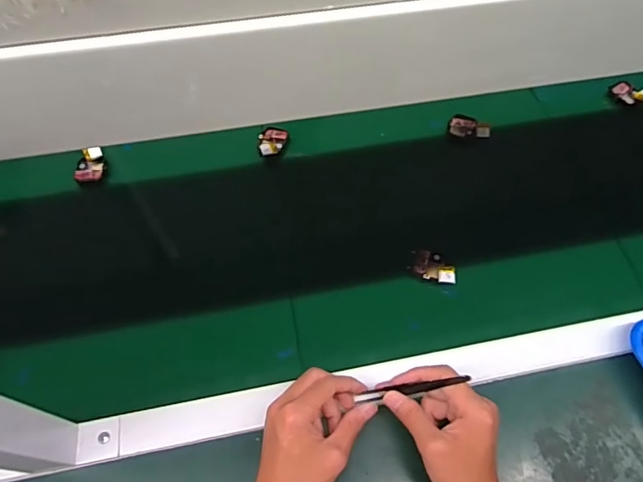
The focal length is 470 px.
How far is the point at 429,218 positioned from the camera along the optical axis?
27.15 inches

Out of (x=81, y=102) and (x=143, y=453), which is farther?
(x=143, y=453)

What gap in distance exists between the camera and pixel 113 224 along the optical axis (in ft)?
2.51

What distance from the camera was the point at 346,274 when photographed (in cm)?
70.9

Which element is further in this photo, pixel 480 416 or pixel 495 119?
pixel 495 119

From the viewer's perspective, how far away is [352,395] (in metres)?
0.46

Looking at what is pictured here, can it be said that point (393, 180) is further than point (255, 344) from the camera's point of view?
Yes

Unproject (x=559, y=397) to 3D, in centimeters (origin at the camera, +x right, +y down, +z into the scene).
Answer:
(24.4, 16.1, 46.4)

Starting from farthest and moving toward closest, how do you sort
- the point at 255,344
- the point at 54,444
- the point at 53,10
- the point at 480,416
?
the point at 255,344 > the point at 54,444 > the point at 480,416 > the point at 53,10

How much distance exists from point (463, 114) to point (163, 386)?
1.734ft

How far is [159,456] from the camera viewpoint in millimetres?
448

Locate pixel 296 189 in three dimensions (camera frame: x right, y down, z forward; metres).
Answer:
(-0.035, -0.073, 0.668)

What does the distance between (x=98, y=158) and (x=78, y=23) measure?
21.59 inches

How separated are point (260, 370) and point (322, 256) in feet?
0.79

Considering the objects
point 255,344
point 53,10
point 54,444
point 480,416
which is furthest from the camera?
point 255,344

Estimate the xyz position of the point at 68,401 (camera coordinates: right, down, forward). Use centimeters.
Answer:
(-26.6, 16.9, 49.1)

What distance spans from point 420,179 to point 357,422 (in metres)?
0.37

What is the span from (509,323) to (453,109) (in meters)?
0.32

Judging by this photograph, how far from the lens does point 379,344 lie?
1.677 feet

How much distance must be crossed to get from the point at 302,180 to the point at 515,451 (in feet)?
1.40

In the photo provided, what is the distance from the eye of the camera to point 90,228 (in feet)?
2.39

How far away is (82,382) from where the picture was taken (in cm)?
50.7

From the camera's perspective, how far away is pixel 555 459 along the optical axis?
0.44 meters
